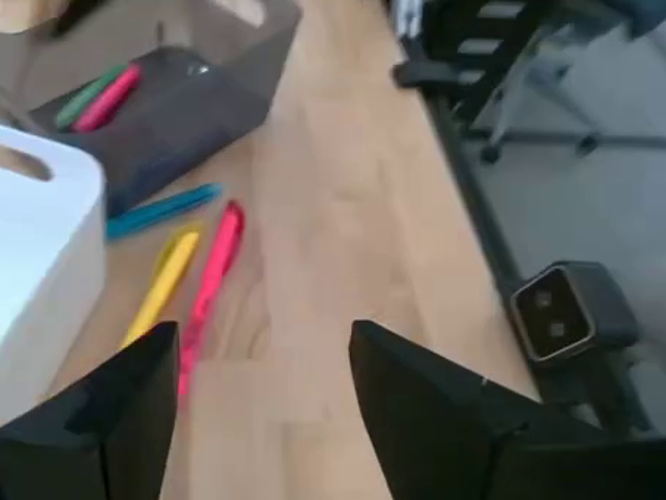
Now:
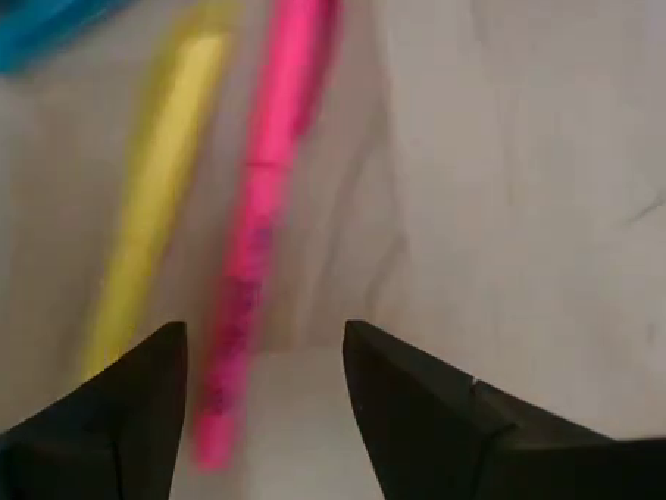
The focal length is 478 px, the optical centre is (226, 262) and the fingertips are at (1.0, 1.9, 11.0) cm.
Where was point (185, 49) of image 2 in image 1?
[183, 236]
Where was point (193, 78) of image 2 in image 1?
[186, 245]
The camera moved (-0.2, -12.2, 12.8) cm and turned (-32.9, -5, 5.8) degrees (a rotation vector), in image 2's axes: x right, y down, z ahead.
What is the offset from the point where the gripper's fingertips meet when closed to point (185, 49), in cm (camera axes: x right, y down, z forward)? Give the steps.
Same point in image 1: (183, 236)
Lens distortion: small
Corrected for the turn = (183, 236) rotated by (32.9, 5, -5.8) degrees = (202, -80)
Parallax in y = -80 − 49 = -129 px
Pixels from centre = -80 − 262 = -342 px
Depth = (focal length × move down − pixels from centre × move ahead) / parallax = (478 × (-12.2) − (-342) × 12.8) / (-129) = (-5831.6 − (-4377.6)) / (-129) = -1454 / (-129) = 11.3 cm
Right of the camera = (x − centre x) × depth / focal length = (185 − 226) × 11.3 / 478 = -1.0 cm
Down from the camera = (y − centre y) × depth / focal length = (49 − 262) × 11.3 / 478 = -5.0 cm
Offset = (right, down, depth) − fingertips = (-1.0, -5.0, 11.3) − (1.0, 1.9, 11.0) = (-2.0, -6.9, 0.3) cm
Would the fingertips close on that exact spot? no
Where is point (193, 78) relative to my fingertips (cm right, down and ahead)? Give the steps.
Same point in image 1: (186, 245)
Lens distortion: small
Corrected for the turn = (186, 245) rotated by (32.9, 5, -5.8) degrees = (207, -67)
Parallax in y = -67 − 78 = -145 px
Pixels from centre = -67 − 262 = -329 px
Depth = (focal length × move down − pixels from centre × move ahead) / parallax = (478 × (-12.2) − (-329) × 12.8) / (-145) = (-5831.6 − (-4211.2)) / (-145) = -1620.4 / (-145) = 11.2 cm
Right of the camera = (x − centre x) × depth / focal length = (193 − 226) × 11.2 / 478 = -0.8 cm
Down from the camera = (y − centre y) × depth / focal length = (78 − 262) × 11.2 / 478 = -4.3 cm
Offset = (right, down, depth) − fingertips = (-0.8, -4.3, 11.2) − (1.0, 1.9, 11.0) = (-1.8, -6.2, 0.2) cm
Would the fingertips close on that exact spot? no
